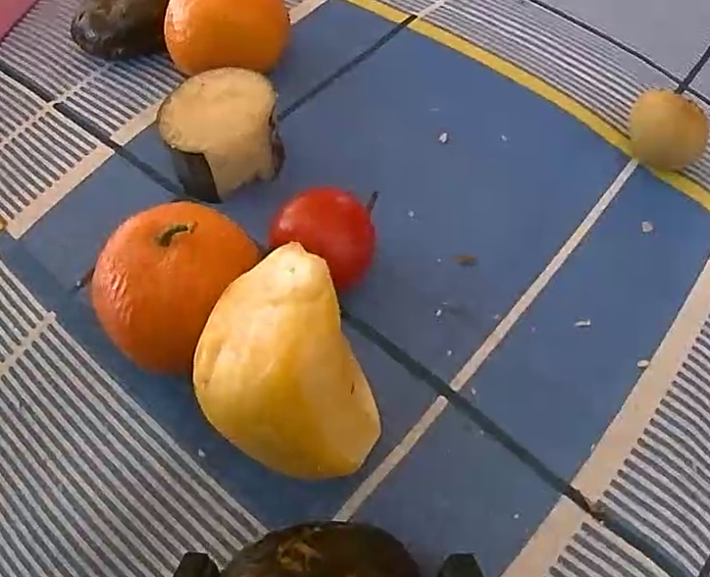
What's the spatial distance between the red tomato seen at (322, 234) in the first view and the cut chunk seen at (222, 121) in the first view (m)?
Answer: 0.047 metres
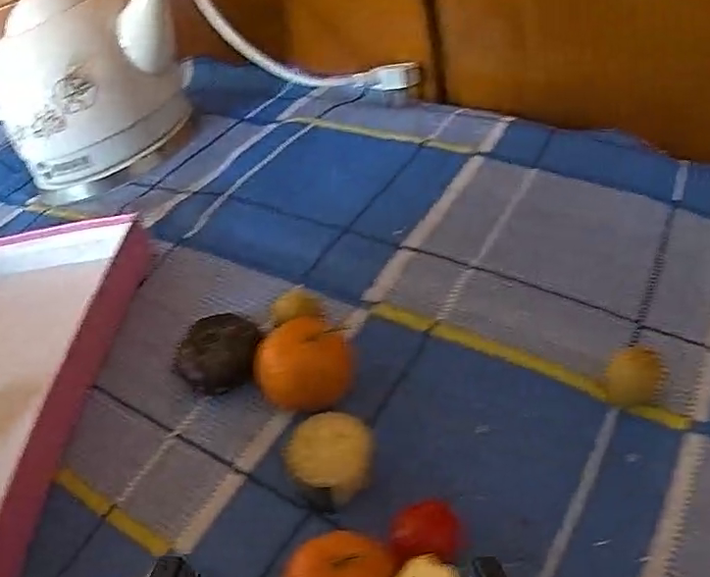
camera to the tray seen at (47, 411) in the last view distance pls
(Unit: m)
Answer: 0.253 metres
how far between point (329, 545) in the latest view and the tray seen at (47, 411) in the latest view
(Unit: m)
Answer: 0.155 metres
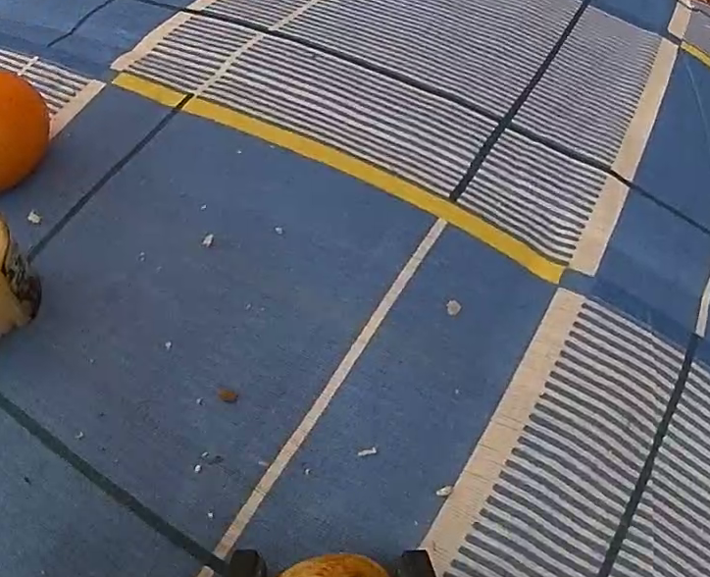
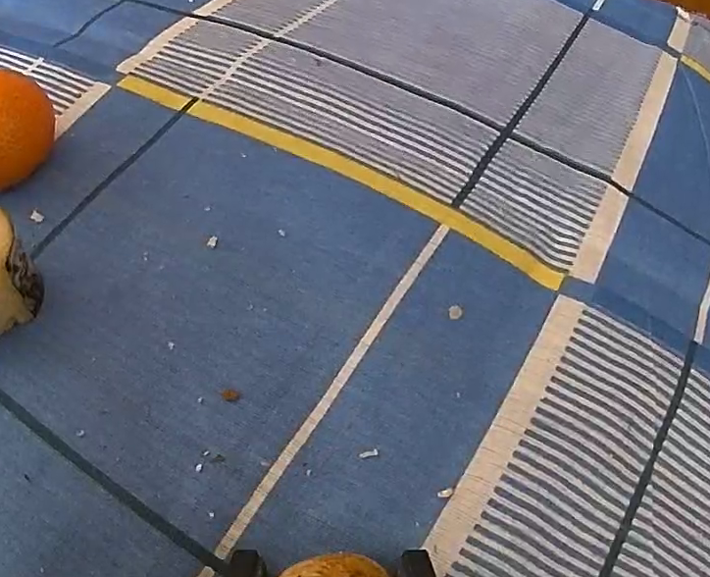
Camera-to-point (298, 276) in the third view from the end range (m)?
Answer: 0.335 metres
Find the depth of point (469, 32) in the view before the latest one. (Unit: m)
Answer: 0.220 metres
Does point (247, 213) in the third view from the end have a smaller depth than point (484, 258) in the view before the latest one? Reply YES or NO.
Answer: NO
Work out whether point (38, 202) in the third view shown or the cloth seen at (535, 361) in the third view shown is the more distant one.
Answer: point (38, 202) in the third view shown
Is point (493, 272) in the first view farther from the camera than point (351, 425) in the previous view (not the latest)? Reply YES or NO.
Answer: YES
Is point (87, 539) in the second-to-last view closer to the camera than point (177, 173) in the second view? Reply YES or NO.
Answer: YES
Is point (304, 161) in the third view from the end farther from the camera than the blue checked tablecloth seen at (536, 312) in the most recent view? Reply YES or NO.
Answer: YES
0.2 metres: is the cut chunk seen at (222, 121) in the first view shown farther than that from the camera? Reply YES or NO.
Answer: NO
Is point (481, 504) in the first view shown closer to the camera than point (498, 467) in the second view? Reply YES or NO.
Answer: YES
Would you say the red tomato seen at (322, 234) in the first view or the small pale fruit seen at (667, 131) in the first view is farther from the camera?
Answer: the small pale fruit
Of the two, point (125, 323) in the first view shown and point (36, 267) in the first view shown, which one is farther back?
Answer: point (36, 267) in the first view shown
